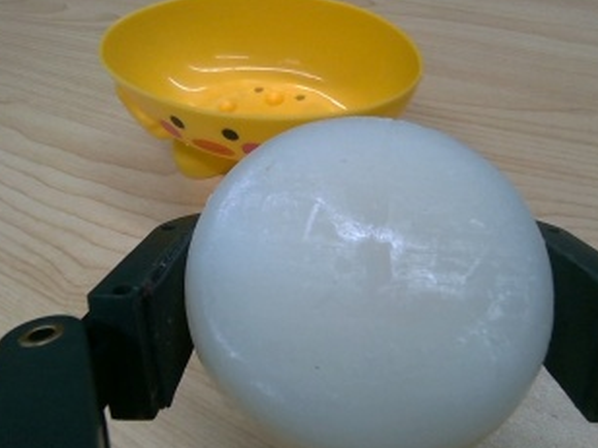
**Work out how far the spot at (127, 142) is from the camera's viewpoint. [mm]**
Close to 219 millimetres.

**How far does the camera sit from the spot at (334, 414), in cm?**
I'd say 6.1 centimetres.

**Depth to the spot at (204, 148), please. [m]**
It's about 0.155 metres away.

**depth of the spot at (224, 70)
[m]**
I'd estimate 0.194 metres.

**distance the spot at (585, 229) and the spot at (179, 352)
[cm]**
Roughly 15.5 centimetres in a straight line.

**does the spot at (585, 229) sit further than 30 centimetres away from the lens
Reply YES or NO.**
NO.

